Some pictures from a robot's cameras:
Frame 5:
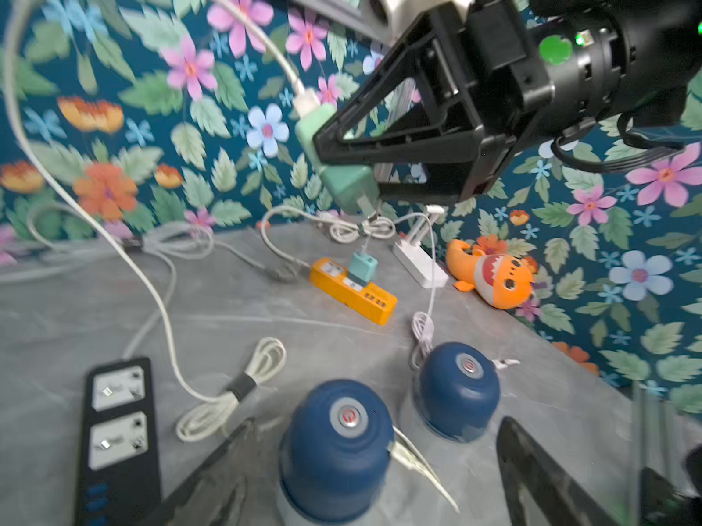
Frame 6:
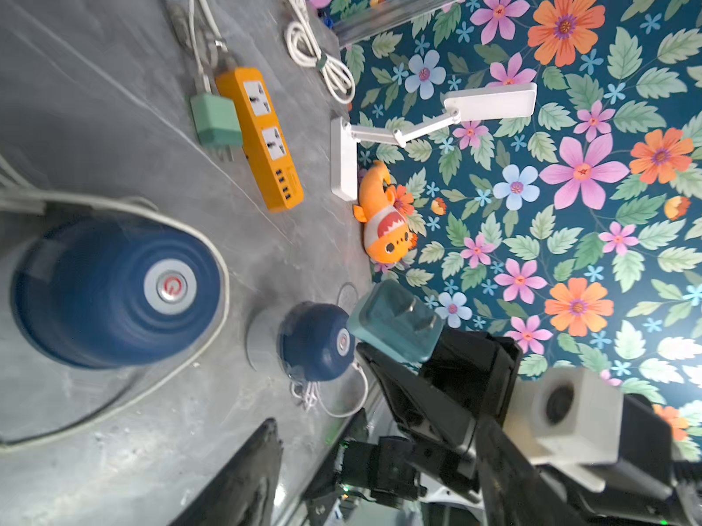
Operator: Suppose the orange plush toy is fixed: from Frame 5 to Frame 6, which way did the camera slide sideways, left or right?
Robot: right
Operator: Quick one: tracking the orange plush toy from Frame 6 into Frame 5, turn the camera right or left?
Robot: right
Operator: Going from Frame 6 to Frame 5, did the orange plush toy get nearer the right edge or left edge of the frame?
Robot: right edge
